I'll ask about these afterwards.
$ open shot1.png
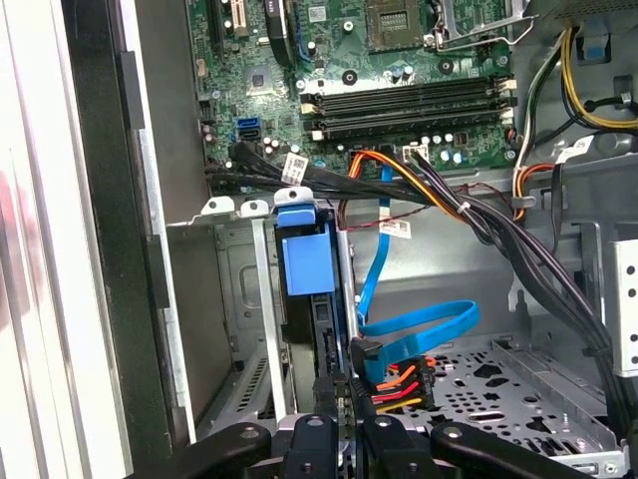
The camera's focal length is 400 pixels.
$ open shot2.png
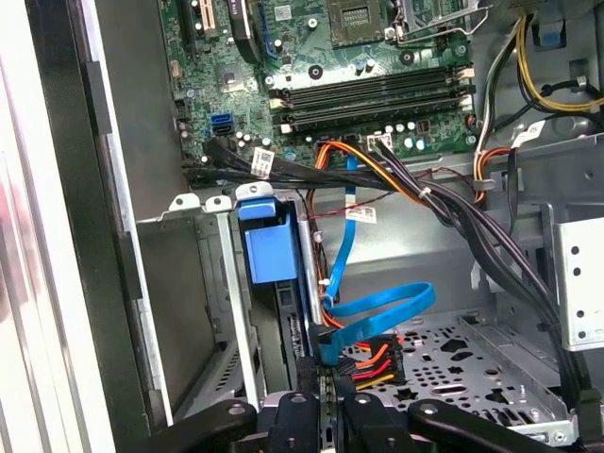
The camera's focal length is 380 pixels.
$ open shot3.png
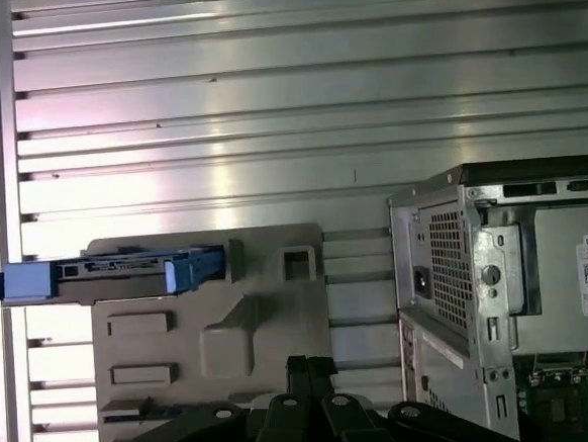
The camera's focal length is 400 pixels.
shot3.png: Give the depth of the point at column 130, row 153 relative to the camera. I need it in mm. 379 millimetres
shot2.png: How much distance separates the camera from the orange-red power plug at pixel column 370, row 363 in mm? 180 millimetres
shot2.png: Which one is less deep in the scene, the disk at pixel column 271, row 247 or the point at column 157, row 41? The disk at pixel column 271, row 247
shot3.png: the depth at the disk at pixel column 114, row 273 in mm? 218 millimetres
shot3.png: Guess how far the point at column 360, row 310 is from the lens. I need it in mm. 371 millimetres
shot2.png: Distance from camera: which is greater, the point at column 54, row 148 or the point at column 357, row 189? The point at column 357, row 189
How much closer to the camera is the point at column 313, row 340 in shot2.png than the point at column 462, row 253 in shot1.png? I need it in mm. 157 millimetres
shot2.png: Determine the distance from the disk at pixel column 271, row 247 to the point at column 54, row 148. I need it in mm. 105 millimetres
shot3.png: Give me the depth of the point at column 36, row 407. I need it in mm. 369 millimetres
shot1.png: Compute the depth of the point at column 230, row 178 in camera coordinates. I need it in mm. 267 millimetres
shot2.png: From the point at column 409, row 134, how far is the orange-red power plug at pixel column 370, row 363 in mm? 198 millimetres
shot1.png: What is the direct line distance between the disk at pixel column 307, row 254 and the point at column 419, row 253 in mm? 182 millimetres
